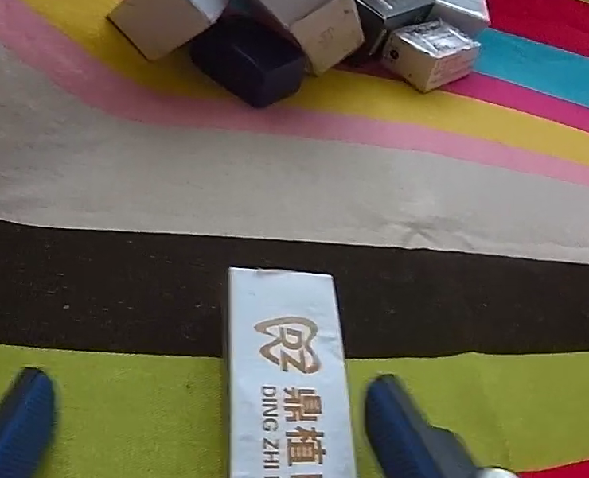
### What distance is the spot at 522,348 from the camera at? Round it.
Around 6 inches.

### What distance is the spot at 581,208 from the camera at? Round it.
Around 9 inches.

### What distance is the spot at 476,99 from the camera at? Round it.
Around 10 inches.

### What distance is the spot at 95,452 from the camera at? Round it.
Around 4 inches.

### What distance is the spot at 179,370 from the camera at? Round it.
Around 5 inches.

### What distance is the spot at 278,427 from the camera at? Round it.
Around 4 inches.

